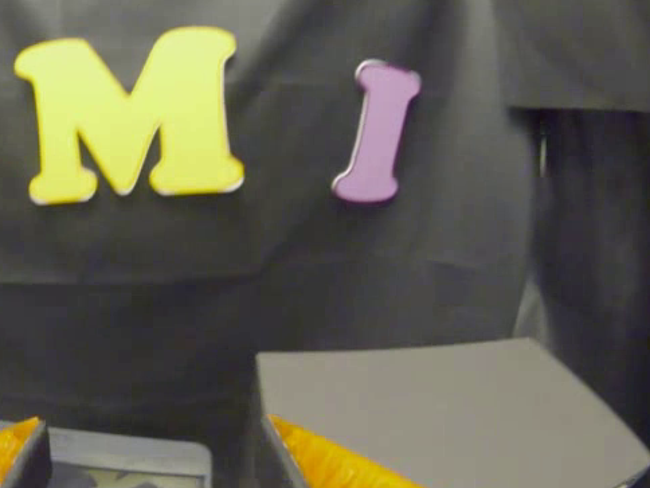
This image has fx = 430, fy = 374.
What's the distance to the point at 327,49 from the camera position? 68.6 cm.
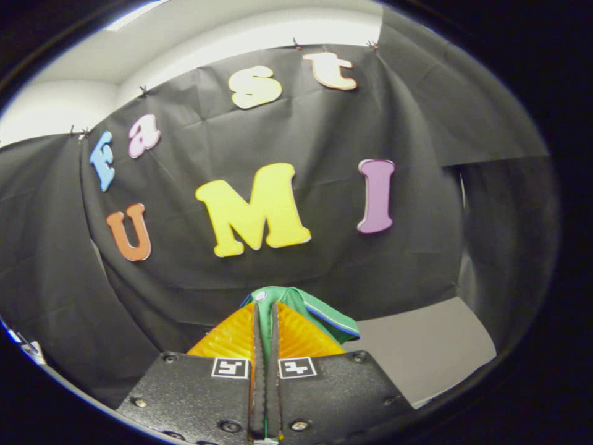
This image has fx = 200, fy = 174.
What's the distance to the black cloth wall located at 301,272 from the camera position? 69.5 cm.
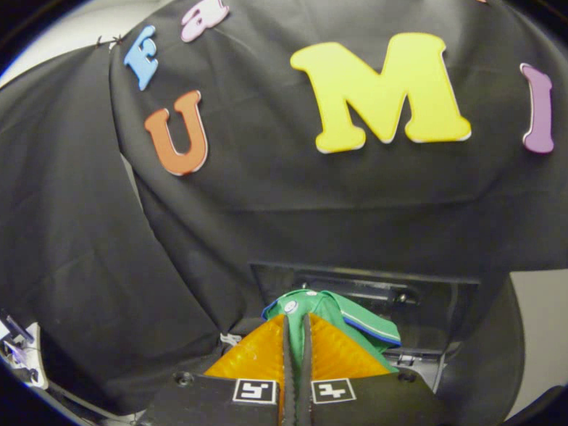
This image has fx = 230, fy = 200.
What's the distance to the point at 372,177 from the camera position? 51.8 cm.
